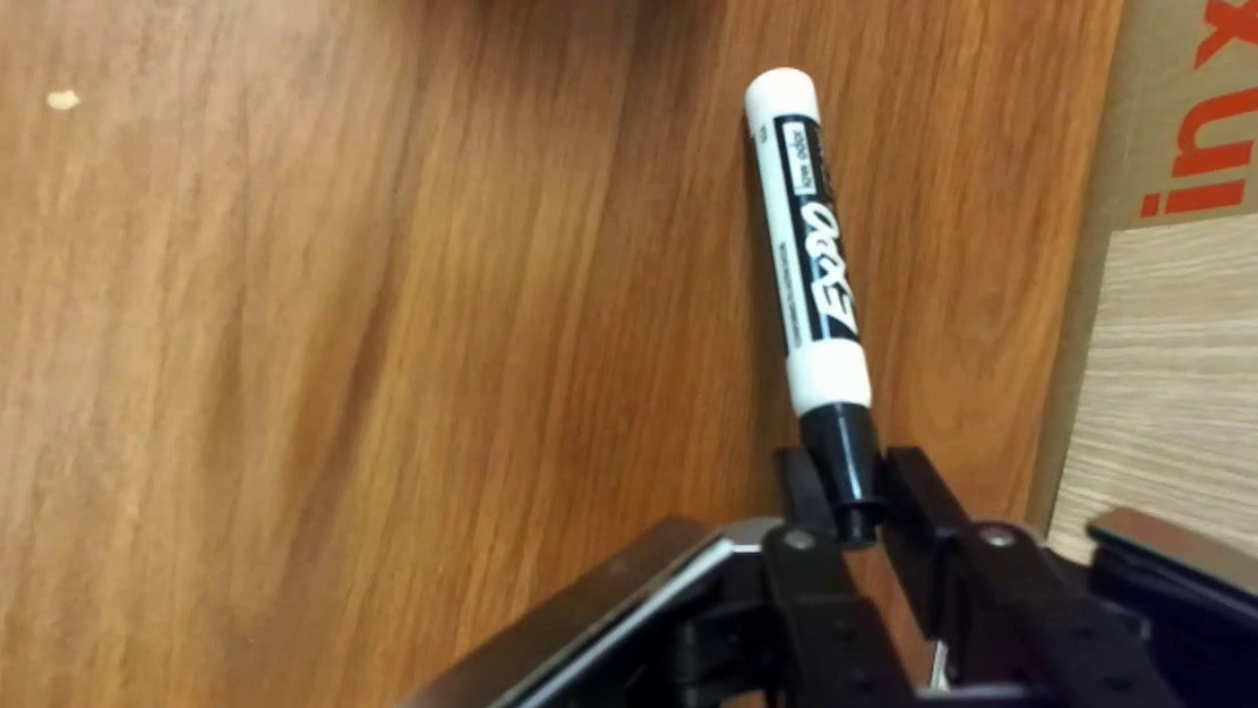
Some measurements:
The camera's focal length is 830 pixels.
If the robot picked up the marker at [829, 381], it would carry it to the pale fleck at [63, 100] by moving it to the left in the frame.
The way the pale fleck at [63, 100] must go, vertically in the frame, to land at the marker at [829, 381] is down.
